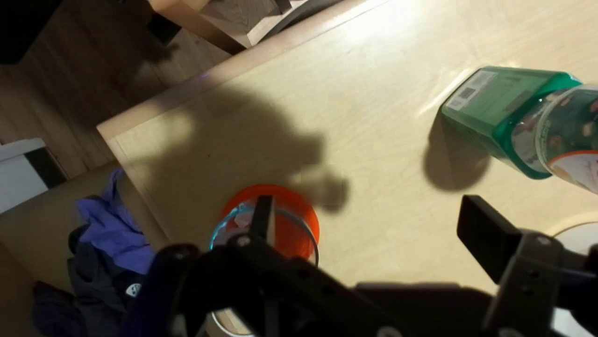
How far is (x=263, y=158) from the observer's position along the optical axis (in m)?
0.503

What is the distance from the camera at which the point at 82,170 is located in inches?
51.19

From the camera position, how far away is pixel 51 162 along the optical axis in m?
1.262

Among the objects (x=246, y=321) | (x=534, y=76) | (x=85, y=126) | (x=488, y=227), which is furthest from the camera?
(x=85, y=126)

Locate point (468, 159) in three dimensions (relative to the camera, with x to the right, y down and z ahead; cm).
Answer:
(24.1, -1.4, 49.5)

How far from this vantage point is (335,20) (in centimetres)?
44.6

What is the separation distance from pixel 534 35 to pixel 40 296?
1229mm

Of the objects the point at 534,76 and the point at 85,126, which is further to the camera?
the point at 85,126

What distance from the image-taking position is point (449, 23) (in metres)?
0.440

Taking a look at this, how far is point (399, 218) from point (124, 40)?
1101 mm

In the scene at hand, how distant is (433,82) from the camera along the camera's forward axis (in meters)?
0.463

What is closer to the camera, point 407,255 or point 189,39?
point 407,255

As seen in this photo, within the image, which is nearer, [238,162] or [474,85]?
[474,85]

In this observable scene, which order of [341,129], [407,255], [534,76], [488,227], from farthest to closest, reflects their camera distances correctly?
[407,255] > [341,129] > [534,76] > [488,227]

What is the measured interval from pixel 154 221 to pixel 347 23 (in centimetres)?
42.9

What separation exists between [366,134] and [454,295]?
407 mm

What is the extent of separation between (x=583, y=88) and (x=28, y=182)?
1428mm

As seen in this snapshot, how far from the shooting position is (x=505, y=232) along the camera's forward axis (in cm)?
12.6

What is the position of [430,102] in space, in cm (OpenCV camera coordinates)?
(17.7, -9.1, 47.1)

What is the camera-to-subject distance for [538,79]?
0.321 metres

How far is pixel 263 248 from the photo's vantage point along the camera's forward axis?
0.363 ft

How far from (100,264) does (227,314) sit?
378 millimetres

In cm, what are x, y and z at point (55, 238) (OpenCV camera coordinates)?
(-67.4, 19.0, 94.1)
